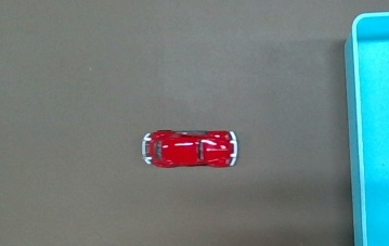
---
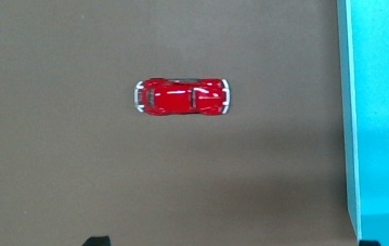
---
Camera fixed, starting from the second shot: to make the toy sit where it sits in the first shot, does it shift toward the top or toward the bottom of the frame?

toward the bottom

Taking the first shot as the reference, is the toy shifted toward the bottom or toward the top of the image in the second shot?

toward the top

